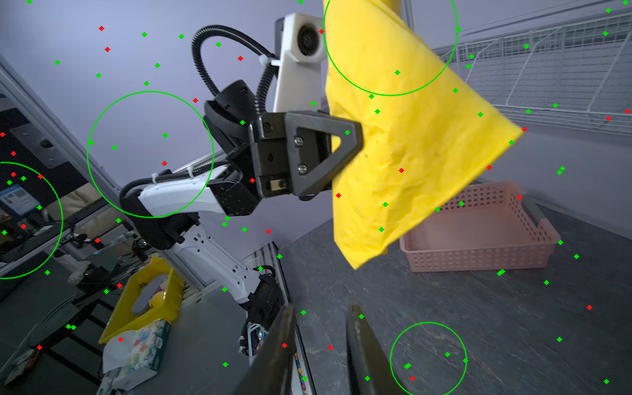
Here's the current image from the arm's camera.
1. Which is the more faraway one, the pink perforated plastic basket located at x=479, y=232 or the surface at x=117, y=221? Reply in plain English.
The surface at x=117, y=221 is more distant.
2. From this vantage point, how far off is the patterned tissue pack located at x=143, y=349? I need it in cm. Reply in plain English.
Somewhere near 61.3 centimeters.
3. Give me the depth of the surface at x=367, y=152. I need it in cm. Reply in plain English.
Approximately 12.8 centimeters.
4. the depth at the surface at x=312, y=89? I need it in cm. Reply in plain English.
Roughly 20.4 centimeters from the viewpoint.
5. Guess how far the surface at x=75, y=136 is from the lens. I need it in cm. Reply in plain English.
57.3 centimeters, roughly.
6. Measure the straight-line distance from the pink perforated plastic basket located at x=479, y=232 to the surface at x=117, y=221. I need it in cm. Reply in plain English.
It comes to 110.1 centimeters.
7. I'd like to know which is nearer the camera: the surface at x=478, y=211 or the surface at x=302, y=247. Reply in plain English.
Looks like the surface at x=478, y=211.
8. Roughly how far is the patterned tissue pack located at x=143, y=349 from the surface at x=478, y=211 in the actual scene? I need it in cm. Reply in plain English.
About 101.0 centimeters apart.
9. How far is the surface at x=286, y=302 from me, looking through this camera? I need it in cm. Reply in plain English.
Depth: 63.7 centimeters.
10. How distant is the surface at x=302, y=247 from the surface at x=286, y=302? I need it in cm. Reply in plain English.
That's roughly 19.8 centimeters.
